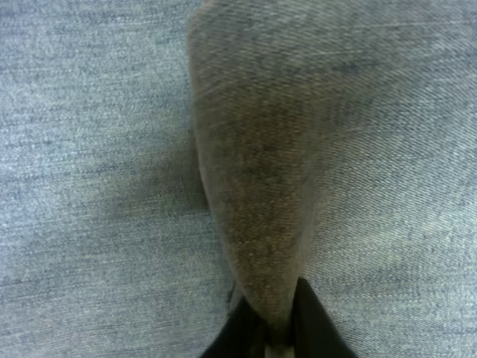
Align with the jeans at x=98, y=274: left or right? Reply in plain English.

To bring the tool in line with the jeans at x=98, y=274, nudge it left.

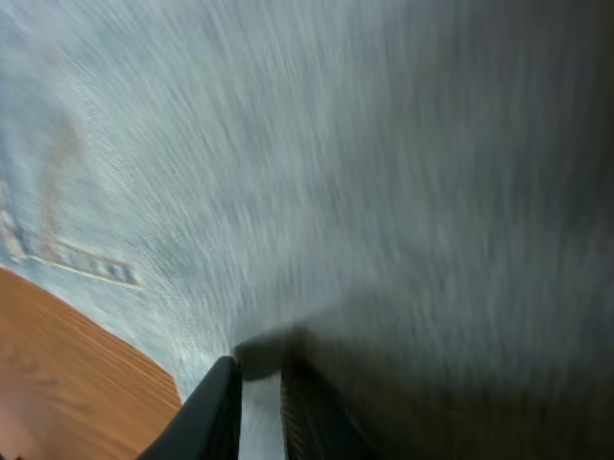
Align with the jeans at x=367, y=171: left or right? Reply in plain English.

To bring the tool in line with the jeans at x=367, y=171, nudge it right.

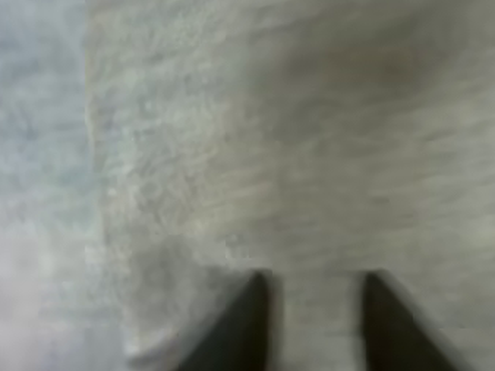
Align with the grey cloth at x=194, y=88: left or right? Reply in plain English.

To bring the tool in line with the grey cloth at x=194, y=88, nudge it left.

